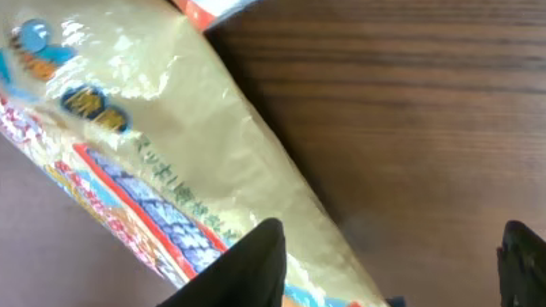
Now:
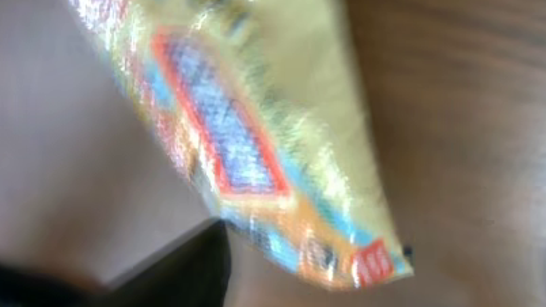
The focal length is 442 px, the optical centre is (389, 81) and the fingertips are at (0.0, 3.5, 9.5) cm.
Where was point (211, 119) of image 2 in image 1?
[156, 213]
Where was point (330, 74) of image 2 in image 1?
[245, 150]
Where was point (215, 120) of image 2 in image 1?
[159, 213]
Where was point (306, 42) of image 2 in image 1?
[210, 124]
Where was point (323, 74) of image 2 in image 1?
[238, 152]
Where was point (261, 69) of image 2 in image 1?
[163, 167]
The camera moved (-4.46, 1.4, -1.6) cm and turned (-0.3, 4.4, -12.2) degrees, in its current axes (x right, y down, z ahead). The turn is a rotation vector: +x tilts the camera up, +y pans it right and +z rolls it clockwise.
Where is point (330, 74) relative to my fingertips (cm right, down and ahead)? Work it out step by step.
In image 1: (245, 150)
Lens distortion: small
Without the rotation = (245, 150) rotated by (0.3, -4.4, 12.2) degrees = (195, 113)
Parallax in x = 195 - 330 = -135 px
Pixels from centre = 195 - 389 = -194 px
Depth = (focal length * move right - pixels from centre * move ahead) / parallax = (442 * (-4.46) - (-194) * (-1.6)) / (-135) = (-1971.32 - 310.4) / (-135) = -2281.72 / (-135) = 16.9 cm
Right of the camera = (x - centre x) * depth / focal length = (330 - 389) * 16.9 / 442 = -2.3 cm
Down from the camera = (y - centre y) * depth / focal length = (74 - 81) * 16.9 / 442 = -0.3 cm
From the fingertips = (right, down, depth) - fingertips = (-2.3, -0.3, 16.9) - (0.0, 3.5, 9.5) = (-2.3, -3.8, 7.4) cm
Between the fingers? no
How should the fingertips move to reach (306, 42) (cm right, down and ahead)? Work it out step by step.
In image 1: (210, 124)
Lens distortion: small
Without the rotation = (210, 124) rotated by (0.3, -4.4, 12.2) degrees = (164, 79)
Parallax in x = 164 - 306 = -142 px
Pixels from centre = 164 - 389 = -225 px
Depth = (focal length * move right - pixels from centre * move ahead) / parallax = (442 * (-4.46) - (-225) * (-1.6)) / (-142) = (-1971.32 - 360) / (-142) = -2331.32 / (-142) = 16.4 cm
Right of the camera = (x - centre x) * depth / focal length = (306 - 389) * 16.4 / 442 = -3.1 cm
Down from the camera = (y - centre y) * depth / focal length = (42 - 81) * 16.4 / 442 = -1.4 cm
From the fingertips = (right, down, depth) - fingertips = (-3.1, -1.4, 16.4) - (0.0, 3.5, 9.5) = (-3.1, -4.9, 6.9) cm
Between the fingers? no
